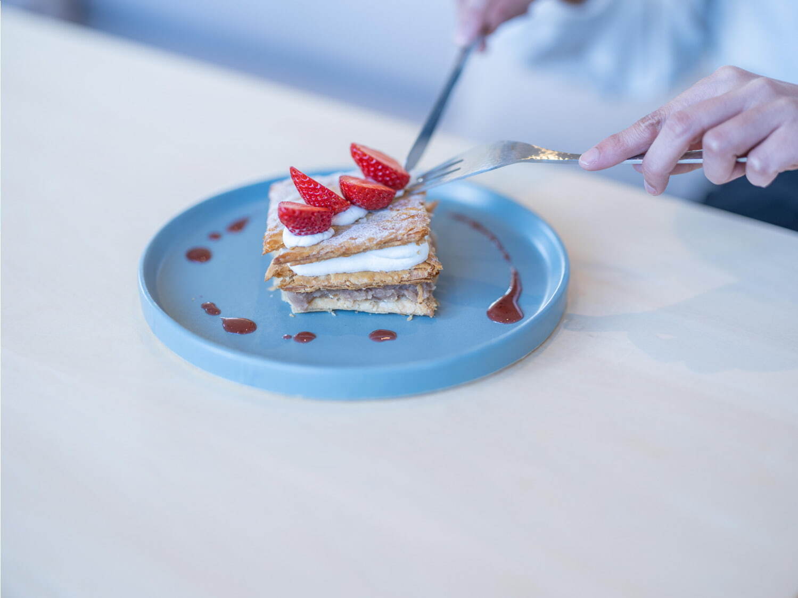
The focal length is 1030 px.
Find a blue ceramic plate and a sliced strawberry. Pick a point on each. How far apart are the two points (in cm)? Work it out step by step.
Blue ceramic plate: pixel (350, 332), depth ≈ 49.5 cm
Sliced strawberry: pixel (318, 193), depth ≈ 50.8 cm
Difference across the image ≈ 7.0 cm
Depth difference = 50.8 - 49.5 = 1.3 cm
Total distance = sqrt(difference across the image^2 + depth difference^2) = sqrt(7.0^2 + 1.3^2) = 7.1 cm
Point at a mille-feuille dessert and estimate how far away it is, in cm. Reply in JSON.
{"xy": [353, 241], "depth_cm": 50.0}
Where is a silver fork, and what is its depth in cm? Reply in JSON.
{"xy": [508, 158], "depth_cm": 50.7}
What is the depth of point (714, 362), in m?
0.485
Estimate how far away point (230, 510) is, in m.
0.408
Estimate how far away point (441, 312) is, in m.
0.509
